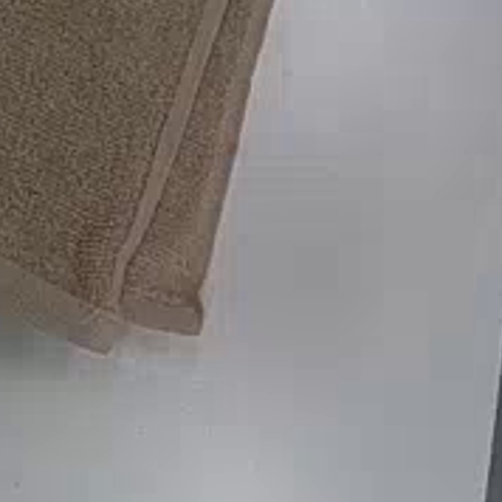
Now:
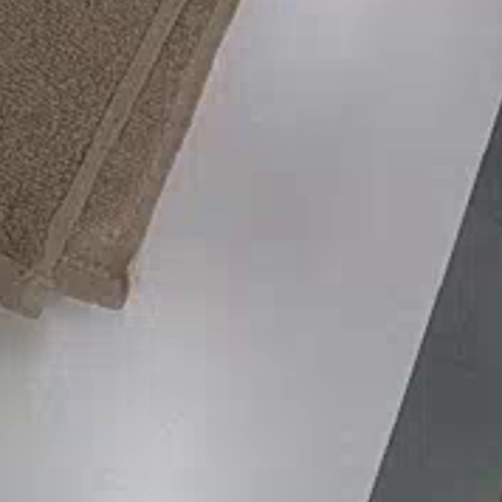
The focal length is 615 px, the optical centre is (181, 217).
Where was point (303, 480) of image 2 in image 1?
[408, 500]
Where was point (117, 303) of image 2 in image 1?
[193, 328]
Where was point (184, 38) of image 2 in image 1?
[221, 66]
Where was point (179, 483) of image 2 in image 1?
out of view
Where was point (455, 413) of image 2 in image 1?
out of view
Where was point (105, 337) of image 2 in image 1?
[187, 366]
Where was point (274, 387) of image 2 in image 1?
[363, 402]
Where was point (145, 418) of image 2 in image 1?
[238, 448]
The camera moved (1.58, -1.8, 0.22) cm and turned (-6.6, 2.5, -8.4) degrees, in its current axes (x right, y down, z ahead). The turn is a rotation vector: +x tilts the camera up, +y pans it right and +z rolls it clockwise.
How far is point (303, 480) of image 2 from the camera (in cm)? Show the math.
In image 1: (408, 500)
Lens distortion: small
Corrected for the turn = (408, 500) rotated by (6.6, -2.5, 8.4) degrees = (332, 441)
Disparity in y = 441 − 480 = -39 px
Pixels from centre = 441 − 217 = 224 px
Depth = (focal length × move down − pixels from centre × move ahead) / disparity = (615 × (-1.8) − 224 × 0.22) / (-39) = (-1107 − 49.28) / (-39) = -1156.28 / (-39) = 29.6 cm
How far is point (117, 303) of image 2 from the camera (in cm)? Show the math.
In image 1: (193, 328)
Lens distortion: small
Corrected for the turn = (193, 328) rotated by (6.6, -2.5, 8.4) degrees = (155, 255)
Disparity in y = 255 − 303 = -48 px
Pixels from centre = 255 − 217 = 38 px
Depth = (focal length × move down − pixels from centre × move ahead) / disparity = (615 × (-1.8) − 38 × 0.22) / (-48) = (-1107 − 8.36) / (-48) = -1115.36 / (-48) = 23.2 cm
